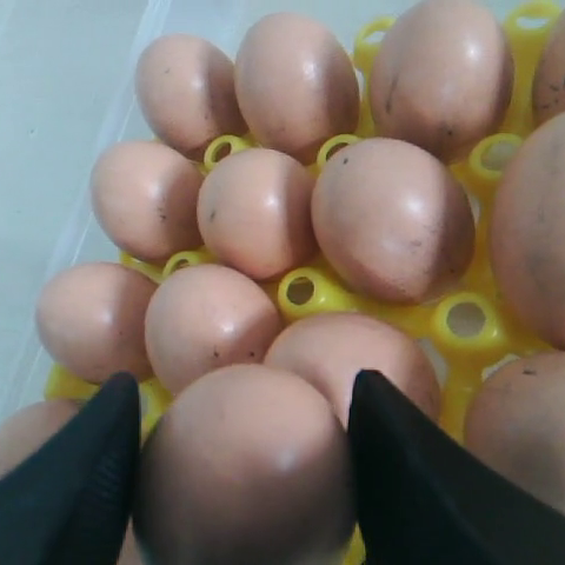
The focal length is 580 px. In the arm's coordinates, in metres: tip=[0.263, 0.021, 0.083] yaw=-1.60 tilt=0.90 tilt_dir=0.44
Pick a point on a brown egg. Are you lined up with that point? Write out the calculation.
Brown egg: at (246, 483)
Spot straight below the gripper: (246, 413)
Offset right in the image ≈ 0.012 m
Offset up in the image ≈ -0.015 m
Image right, in the arm's axes = (cos(yaw), sin(yaw)) = (cos(-1.60), sin(-1.60)) = (-0.029, -1.000)
Image up, in the arm's axes = (-sin(yaw), cos(yaw)) = (1.000, -0.029)
Move = offset right · image right + offset up · image up = 0.012 · (-0.029, -1.000) + (-0.015) · (1.000, -0.029) = (-0.015, -0.012) m
Target = tip + move = (0.263, 0.021) + (-0.015, -0.012) = (0.248, 0.009) m
Length of the move = √((-0.015)² + (-0.012)²) = 0.019 m
Lined up (within 0.02 m)? 0.019 < 0.02, so yes
